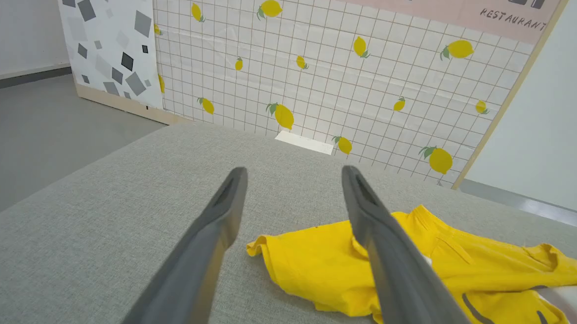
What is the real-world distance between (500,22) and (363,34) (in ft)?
1.179

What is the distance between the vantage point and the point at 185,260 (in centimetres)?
6.5

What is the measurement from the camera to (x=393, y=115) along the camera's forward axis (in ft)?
2.669

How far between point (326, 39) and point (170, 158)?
64.2 centimetres

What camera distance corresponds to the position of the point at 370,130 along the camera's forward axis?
33.91 inches

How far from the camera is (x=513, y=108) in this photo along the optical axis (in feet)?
2.805

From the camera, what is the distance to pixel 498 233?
30.4 centimetres

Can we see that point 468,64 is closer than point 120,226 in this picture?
No

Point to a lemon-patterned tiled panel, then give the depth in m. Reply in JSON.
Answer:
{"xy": [340, 62], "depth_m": 0.781}

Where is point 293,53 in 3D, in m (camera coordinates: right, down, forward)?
(0.017, -0.370, 0.806)

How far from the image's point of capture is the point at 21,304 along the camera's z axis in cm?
15.9

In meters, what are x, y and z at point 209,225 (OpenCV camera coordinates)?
(-0.026, 0.021, 0.079)

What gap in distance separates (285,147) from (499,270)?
1.014ft

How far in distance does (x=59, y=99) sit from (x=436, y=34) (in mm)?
1654

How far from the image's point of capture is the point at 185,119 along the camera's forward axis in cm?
104.3

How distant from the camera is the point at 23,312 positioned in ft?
0.510

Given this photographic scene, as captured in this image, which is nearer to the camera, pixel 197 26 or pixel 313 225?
pixel 313 225

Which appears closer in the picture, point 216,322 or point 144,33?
point 216,322
